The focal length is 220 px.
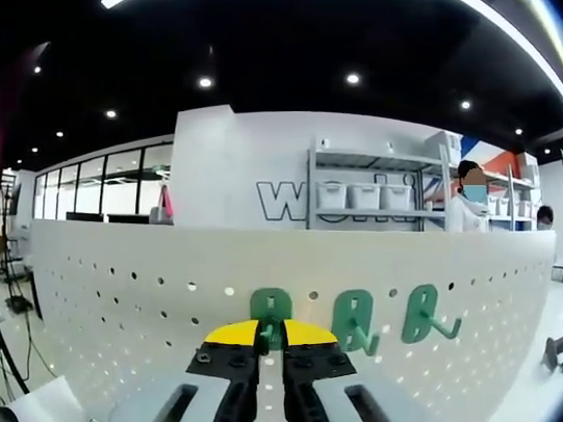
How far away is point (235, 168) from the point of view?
2605 mm

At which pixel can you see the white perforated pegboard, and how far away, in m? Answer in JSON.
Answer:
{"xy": [122, 294], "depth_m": 0.131}

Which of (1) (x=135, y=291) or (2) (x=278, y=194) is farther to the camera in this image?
(2) (x=278, y=194)

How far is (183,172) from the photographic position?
2.45 metres

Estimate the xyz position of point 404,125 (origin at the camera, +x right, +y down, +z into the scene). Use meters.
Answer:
(1.718, -1.205, 2.558)

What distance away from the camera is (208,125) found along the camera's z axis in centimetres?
250.0

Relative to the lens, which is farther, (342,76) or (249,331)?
(342,76)

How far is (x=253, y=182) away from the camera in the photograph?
2.59 metres

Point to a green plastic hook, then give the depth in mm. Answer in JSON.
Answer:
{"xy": [270, 312], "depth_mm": 123}

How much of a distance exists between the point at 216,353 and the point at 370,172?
9.074 feet

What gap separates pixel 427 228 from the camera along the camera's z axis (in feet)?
7.86

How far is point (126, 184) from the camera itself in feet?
10.56

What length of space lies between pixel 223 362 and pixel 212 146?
8.811 feet

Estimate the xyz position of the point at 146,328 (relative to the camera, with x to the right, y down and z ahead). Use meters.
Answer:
(-0.104, 0.091, 0.128)

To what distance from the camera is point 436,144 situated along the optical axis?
2.15 metres

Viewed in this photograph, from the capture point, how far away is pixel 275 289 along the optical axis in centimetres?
12.3

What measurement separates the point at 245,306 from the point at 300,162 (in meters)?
2.55

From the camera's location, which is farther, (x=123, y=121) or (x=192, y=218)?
(x=123, y=121)

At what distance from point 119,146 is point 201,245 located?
4.66 m
